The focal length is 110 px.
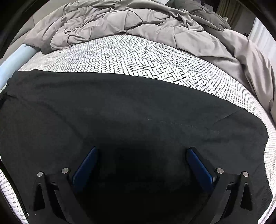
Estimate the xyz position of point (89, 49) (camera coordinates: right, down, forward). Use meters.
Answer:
(-0.189, -0.247, 0.292)

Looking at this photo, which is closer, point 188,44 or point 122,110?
point 122,110

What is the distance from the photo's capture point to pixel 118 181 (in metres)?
0.093

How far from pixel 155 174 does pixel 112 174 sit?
45 millimetres

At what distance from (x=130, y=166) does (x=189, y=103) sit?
129mm

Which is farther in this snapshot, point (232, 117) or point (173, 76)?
point (173, 76)

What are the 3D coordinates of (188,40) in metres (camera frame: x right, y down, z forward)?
(0.188, -0.309, 0.312)

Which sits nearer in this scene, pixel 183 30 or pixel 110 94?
pixel 110 94

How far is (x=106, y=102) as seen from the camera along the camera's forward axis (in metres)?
0.149

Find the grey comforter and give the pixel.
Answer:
[138,26]

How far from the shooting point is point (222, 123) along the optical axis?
14.4 centimetres

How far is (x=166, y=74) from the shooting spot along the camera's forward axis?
22.2 centimetres

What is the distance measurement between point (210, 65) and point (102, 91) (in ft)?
1.324

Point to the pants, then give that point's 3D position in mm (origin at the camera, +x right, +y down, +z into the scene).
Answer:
(120, 107), at (-29, -15, 146)

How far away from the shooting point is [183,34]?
0.308m

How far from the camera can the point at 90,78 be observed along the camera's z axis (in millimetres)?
178

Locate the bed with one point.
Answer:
[155,57]

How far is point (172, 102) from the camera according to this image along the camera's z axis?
157mm

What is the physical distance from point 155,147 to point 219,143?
3.97 inches

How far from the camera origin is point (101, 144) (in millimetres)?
115
